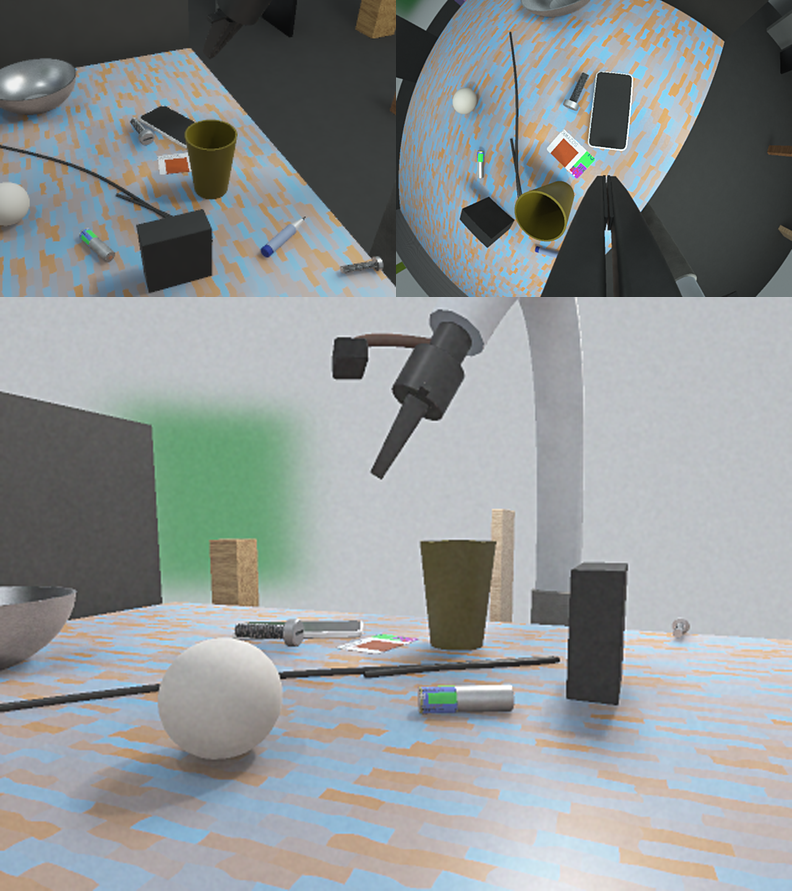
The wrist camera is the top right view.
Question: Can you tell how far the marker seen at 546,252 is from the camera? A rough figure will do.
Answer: roughly 312 millimeters

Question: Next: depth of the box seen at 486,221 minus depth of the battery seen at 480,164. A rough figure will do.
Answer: roughly -53 millimeters

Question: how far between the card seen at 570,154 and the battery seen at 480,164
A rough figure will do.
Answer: roughly 225 millimeters

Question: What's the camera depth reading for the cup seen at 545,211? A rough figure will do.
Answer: roughly 279 millimeters

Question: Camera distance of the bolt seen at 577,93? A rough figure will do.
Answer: roughly 288 millimeters

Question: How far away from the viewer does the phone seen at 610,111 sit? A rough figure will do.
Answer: roughly 296 millimeters

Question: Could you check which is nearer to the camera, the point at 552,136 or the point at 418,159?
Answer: the point at 552,136

